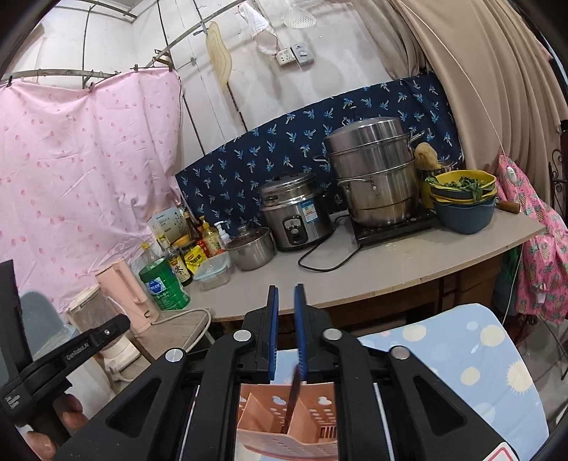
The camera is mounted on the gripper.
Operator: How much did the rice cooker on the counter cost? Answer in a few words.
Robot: Can't tell from the photo.
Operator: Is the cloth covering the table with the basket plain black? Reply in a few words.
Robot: No, it isn't.
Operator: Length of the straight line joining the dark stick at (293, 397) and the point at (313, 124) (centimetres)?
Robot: around 95.8 centimetres
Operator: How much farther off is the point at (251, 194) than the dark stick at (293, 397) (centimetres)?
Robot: around 88.5 centimetres
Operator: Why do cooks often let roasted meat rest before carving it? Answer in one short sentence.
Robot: Resting helps the meat keep its juices when it is cut.
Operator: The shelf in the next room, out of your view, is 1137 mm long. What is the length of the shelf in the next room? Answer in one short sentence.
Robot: The shelf in the next room is 1137 mm long.
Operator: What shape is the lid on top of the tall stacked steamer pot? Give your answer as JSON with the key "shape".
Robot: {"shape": "round"}
